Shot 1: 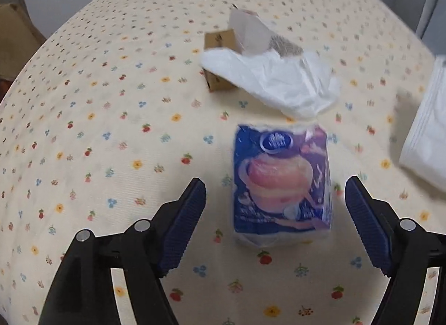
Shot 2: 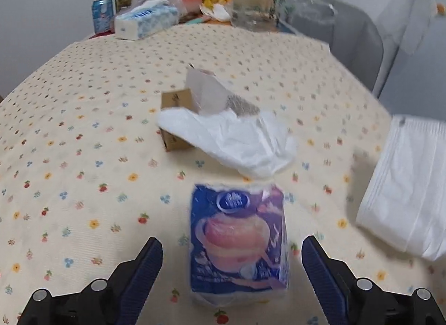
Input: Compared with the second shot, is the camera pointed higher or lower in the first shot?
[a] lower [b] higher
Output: [a] lower
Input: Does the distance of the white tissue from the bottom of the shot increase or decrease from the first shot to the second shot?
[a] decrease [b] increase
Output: [a] decrease
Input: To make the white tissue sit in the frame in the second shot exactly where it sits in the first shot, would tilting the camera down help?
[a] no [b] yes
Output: [b] yes
